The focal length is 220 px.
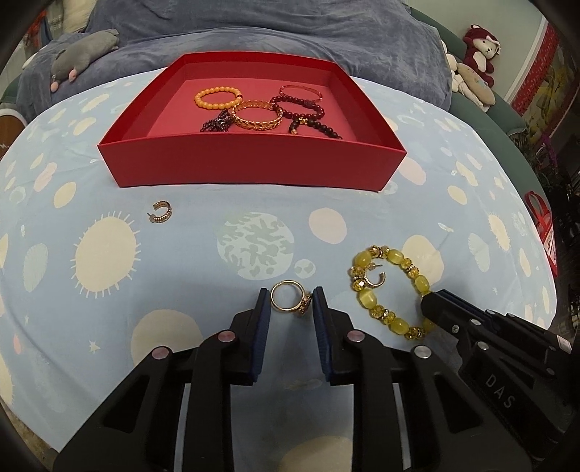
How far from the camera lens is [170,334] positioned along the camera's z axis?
10.8 centimetres

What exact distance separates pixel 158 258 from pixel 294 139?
0.119m

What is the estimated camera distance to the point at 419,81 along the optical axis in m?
0.749

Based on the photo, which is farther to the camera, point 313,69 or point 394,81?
point 394,81

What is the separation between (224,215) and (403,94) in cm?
50.4

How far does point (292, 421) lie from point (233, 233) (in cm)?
12.6

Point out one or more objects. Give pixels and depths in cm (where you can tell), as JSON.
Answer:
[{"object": "grey plush toy", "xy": [85, 45]}, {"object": "gold ring", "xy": [290, 300]}, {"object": "grey-blue blanket", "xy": [253, 33]}, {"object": "red box", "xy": [250, 170], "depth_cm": 15.8}]

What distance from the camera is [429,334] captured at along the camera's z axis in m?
0.131

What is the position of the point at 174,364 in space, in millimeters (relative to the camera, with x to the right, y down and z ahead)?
(-42, 47, 63)

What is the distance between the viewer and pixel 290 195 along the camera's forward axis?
17.3cm

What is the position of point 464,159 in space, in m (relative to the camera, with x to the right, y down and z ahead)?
(0.312, -0.136, 0.293)

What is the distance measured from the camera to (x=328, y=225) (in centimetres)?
16.5

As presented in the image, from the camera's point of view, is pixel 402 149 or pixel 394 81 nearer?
pixel 402 149

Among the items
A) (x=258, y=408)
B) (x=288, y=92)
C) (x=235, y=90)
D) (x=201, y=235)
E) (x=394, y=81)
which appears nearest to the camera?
(x=258, y=408)

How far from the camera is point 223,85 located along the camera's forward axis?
259 millimetres

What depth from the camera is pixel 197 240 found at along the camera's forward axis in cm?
14.1

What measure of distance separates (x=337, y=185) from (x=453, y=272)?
13.5cm

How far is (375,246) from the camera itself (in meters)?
0.160
